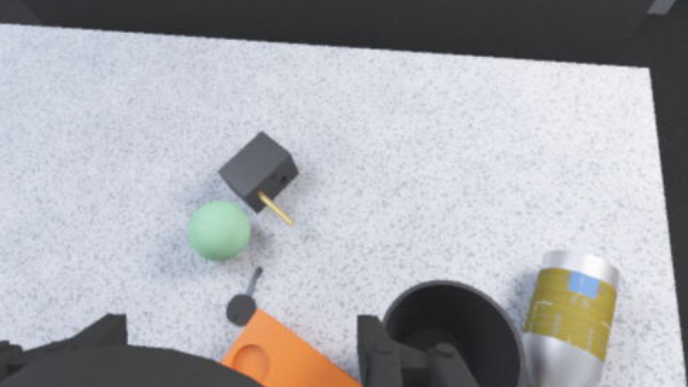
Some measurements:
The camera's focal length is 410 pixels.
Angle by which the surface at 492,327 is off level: 83 deg
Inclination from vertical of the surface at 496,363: 7 deg
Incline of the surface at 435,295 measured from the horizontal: 83 deg
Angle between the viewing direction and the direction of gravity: 26 deg
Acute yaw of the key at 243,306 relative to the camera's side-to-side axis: 78 deg
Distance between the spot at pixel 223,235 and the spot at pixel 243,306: 7.0 centimetres
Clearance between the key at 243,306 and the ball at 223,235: 2.1 centimetres
